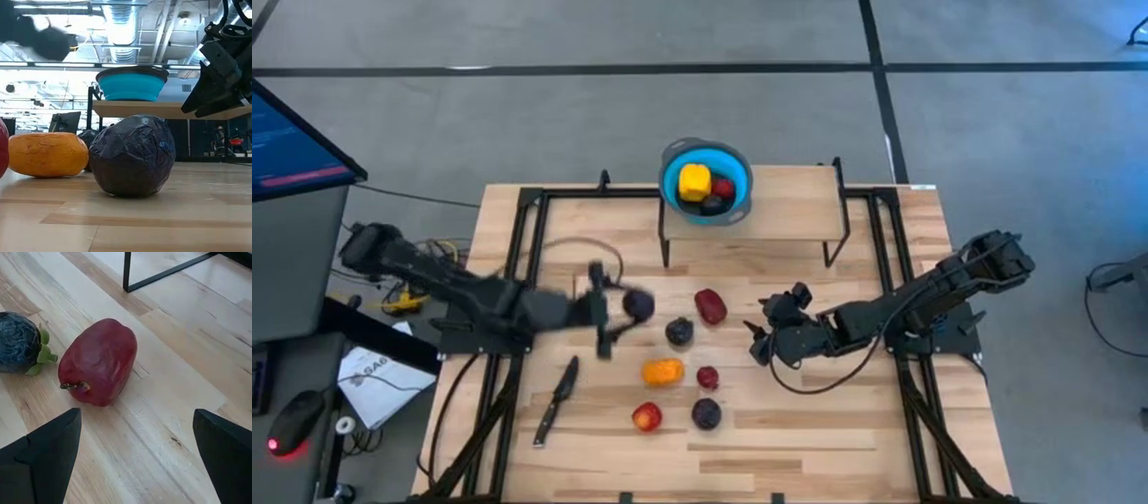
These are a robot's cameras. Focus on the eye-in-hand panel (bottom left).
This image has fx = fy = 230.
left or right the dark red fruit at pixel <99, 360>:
left
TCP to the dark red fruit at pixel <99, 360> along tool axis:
8 centimeters
